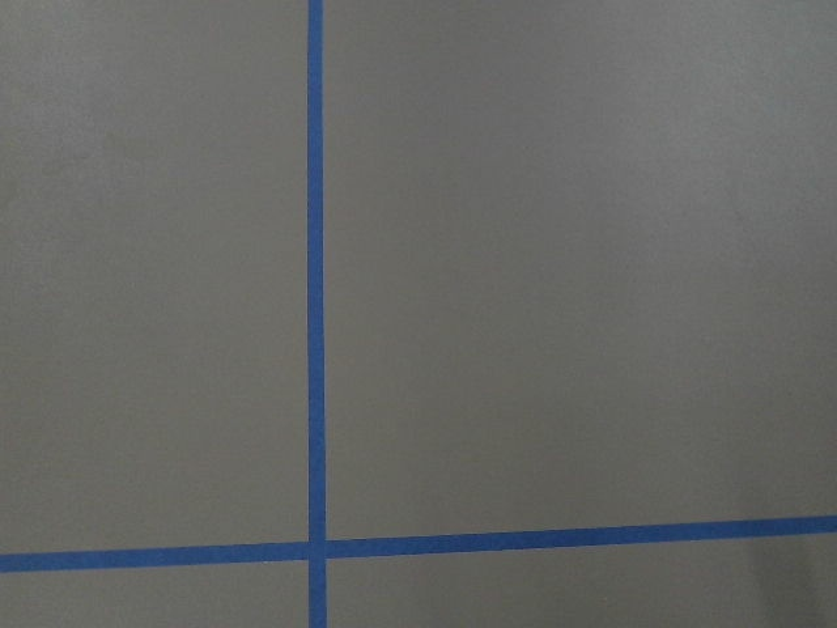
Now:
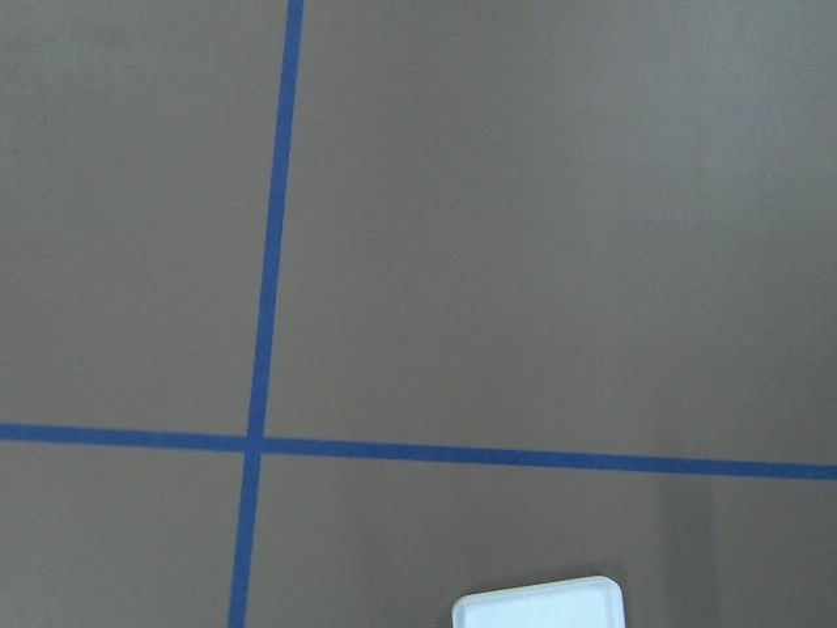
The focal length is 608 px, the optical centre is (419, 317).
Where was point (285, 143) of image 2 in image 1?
[321, 237]
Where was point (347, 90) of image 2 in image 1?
[376, 179]
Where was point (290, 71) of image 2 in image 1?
[319, 167]
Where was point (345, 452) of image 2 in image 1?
[413, 549]
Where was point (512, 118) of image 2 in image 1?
[542, 186]
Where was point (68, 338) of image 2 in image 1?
[122, 457]
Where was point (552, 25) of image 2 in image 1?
[570, 92]
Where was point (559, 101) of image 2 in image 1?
[587, 164]
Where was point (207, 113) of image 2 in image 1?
[242, 217]
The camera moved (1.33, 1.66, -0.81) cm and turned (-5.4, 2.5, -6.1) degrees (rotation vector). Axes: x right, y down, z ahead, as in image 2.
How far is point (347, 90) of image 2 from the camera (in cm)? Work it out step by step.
In image 1: (376, 179)
Lens distortion: small
Without the rotation = (376, 179) rotated by (5.4, -2.5, 6.1) degrees = (366, 111)
Shift in y = 111 − 90 = 21 px
Pixels from centre = 111 − 317 = -206 px
Depth = (focal length × move down − pixels from centre × move ahead) / shift = (608 × 1.66 − (-206) × (-0.81)) / 21 = (1009.28 − 166.86) / 21 = 842.42 / 21 = 40.1 cm
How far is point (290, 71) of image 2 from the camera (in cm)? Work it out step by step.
In image 1: (319, 167)
Lens distortion: small
Without the rotation = (319, 167) rotated by (5.4, -2.5, 6.1) degrees = (309, 92)
Shift in y = 92 − 71 = 21 px
Pixels from centre = 92 − 317 = -225 px
Depth = (focal length × move down − pixels from centre × move ahead) / shift = (608 × 1.66 − (-225) × (-0.81)) / 21 = (1009.28 − 182.25) / 21 = 827.03 / 21 = 39.4 cm
